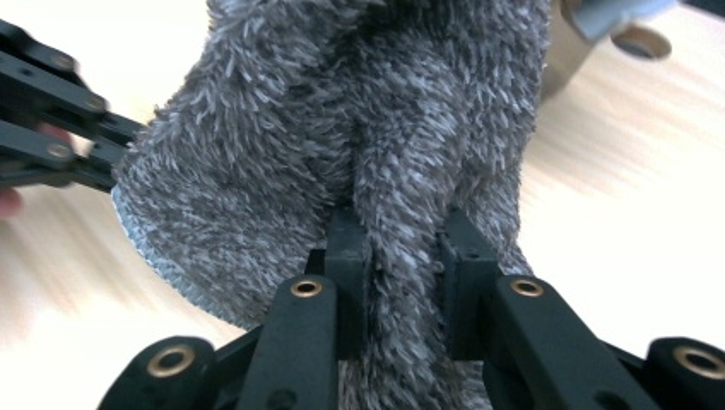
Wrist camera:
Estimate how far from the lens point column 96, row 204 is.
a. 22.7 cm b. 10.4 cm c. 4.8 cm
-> a.
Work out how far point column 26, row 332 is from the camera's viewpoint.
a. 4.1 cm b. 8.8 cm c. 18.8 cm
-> c.
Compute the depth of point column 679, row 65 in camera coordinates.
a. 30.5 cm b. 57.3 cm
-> a.
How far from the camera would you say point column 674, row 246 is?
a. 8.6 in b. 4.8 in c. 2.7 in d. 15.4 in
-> a.
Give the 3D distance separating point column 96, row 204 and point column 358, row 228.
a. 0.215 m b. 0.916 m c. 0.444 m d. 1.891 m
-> a.
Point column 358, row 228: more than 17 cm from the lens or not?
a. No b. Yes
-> a.
